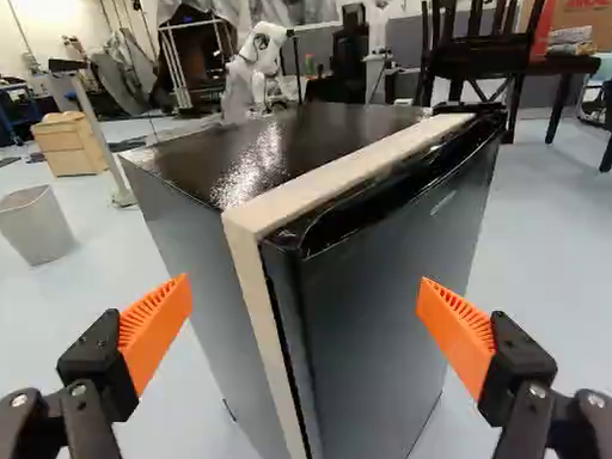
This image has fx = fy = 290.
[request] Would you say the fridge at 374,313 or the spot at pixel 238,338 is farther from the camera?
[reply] The spot at pixel 238,338.
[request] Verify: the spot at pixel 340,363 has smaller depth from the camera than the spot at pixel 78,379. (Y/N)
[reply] N.
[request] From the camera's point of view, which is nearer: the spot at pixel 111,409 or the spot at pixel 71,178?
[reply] The spot at pixel 111,409.
